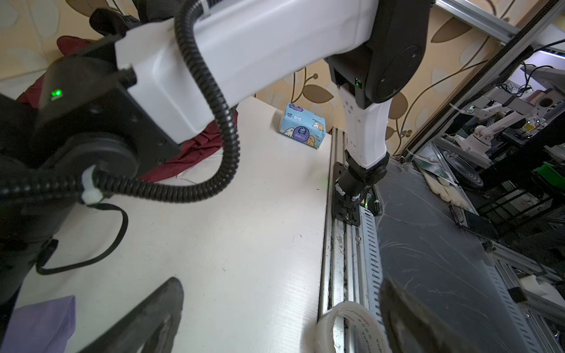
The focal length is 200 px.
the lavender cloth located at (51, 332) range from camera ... 209 mm
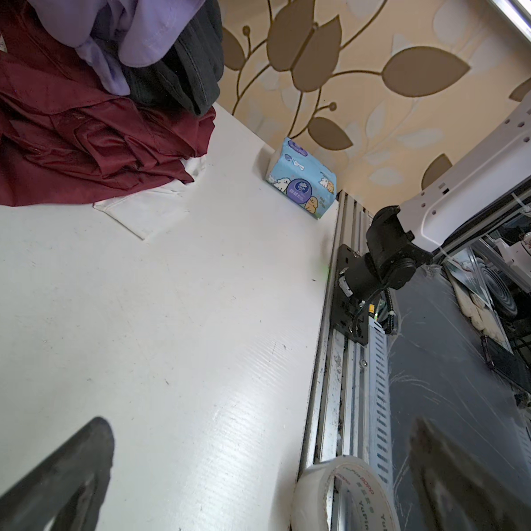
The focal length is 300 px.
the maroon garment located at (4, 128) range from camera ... 288 mm
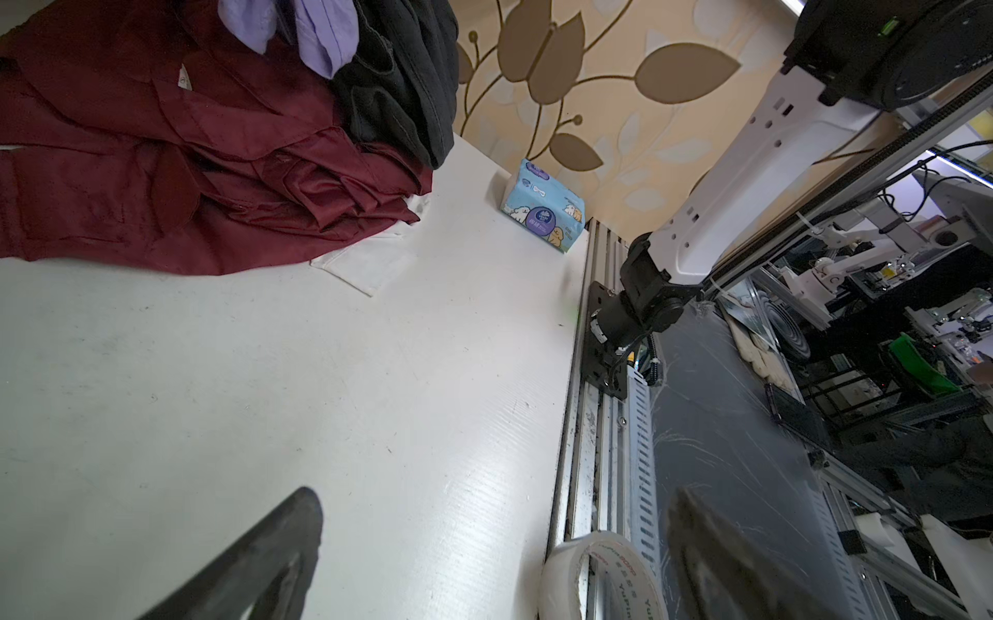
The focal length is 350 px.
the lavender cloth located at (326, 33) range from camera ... 274 mm
